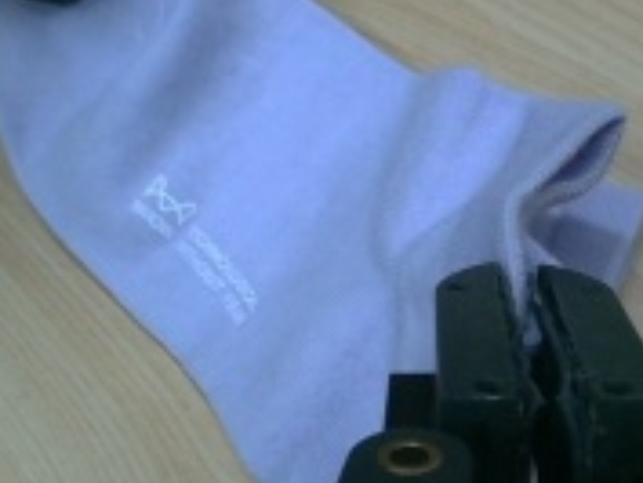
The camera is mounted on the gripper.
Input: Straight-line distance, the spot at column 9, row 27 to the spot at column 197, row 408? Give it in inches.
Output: 4.3
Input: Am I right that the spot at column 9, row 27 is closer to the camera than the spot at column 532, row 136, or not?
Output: No
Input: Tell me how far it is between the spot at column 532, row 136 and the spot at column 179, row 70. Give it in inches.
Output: 3.9
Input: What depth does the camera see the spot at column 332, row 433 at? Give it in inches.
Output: 5.3
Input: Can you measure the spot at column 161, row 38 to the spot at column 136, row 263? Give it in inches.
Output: 2.1
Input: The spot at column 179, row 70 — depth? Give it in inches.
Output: 7.7
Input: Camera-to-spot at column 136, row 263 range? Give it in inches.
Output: 7.5
